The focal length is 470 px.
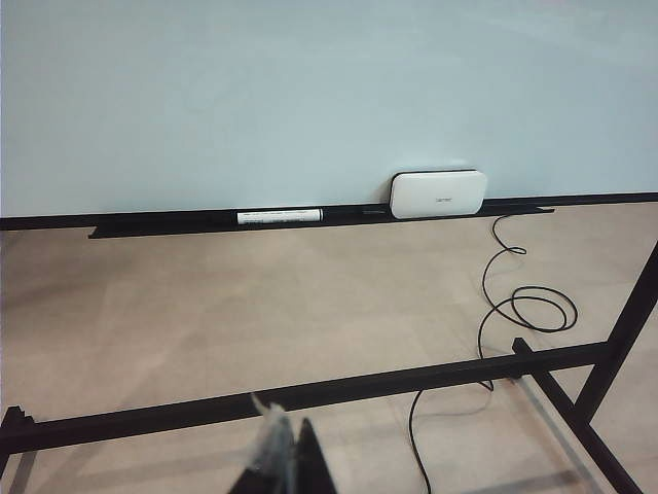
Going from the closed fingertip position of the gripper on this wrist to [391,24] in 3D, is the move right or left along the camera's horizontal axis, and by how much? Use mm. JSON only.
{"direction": "right", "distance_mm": 67}

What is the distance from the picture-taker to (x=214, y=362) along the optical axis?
51.56 inches

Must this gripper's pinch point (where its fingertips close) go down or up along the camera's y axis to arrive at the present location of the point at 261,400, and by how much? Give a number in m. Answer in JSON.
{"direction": "down", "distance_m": 0.220}

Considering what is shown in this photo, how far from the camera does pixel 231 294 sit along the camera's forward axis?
1.572 meters

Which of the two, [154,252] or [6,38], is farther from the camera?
[154,252]

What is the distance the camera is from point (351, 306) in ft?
5.082

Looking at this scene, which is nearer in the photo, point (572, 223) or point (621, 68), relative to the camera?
point (621, 68)

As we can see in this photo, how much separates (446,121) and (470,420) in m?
0.868

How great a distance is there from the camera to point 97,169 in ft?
1.734

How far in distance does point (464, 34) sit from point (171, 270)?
1.393m

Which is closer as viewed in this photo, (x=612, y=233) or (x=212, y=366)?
(x=212, y=366)

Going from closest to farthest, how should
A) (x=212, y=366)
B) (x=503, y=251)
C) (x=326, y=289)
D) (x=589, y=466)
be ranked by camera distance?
(x=589, y=466) < (x=212, y=366) < (x=326, y=289) < (x=503, y=251)

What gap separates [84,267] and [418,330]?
3.888 ft

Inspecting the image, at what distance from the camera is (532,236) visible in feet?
6.584

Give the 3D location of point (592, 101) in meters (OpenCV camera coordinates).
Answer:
(0.338, -0.195, 0.623)

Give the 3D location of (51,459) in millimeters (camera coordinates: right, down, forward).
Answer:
(-641, 474, 1047)

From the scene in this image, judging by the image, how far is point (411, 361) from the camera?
1351mm

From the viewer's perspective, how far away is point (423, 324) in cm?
149.1

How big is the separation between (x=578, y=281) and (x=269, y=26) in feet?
5.324

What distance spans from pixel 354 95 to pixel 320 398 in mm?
513

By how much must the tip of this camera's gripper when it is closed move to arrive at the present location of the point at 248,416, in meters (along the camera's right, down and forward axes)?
(-0.146, 0.252, 0.713)

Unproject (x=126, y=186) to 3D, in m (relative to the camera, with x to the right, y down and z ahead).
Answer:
(-0.247, -0.072, 0.547)

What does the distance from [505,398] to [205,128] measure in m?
1.084

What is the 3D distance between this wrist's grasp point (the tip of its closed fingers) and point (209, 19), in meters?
0.478

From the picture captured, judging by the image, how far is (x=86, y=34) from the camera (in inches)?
17.93

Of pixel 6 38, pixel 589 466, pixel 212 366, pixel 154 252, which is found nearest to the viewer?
pixel 6 38

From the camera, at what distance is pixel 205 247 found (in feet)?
5.926
